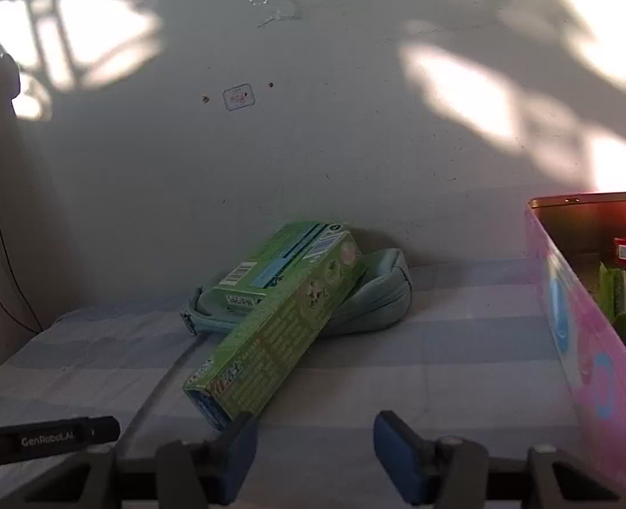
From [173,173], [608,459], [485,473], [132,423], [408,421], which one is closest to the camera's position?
[485,473]

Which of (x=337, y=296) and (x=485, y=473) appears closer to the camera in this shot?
(x=485, y=473)

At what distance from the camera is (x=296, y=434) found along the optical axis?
23.8cm

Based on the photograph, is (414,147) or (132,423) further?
(414,147)

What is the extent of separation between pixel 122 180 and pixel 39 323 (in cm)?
37.9

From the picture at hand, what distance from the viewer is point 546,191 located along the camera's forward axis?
375 millimetres

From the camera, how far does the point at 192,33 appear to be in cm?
41.0

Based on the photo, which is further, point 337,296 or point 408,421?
point 337,296

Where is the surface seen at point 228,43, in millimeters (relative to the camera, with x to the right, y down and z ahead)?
(-87, -225, 406)

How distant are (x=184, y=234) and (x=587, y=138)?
464 millimetres

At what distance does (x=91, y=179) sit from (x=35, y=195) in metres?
0.137

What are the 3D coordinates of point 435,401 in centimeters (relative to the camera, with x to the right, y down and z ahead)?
(7.2, 8.4, 23.3)

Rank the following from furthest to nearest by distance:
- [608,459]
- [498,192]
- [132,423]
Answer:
[498,192] > [132,423] > [608,459]

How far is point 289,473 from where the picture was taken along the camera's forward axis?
0.207 metres

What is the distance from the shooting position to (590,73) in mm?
316

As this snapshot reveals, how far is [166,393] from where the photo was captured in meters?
0.317

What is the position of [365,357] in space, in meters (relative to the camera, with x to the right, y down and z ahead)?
(0.038, 0.073, 0.297)

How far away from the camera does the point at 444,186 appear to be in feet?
1.337

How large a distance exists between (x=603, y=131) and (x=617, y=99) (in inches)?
1.49

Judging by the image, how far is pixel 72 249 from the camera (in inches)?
22.96

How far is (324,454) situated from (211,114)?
0.368 meters

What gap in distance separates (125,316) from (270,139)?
29.3 cm

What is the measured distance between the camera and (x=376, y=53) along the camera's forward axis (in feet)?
1.227
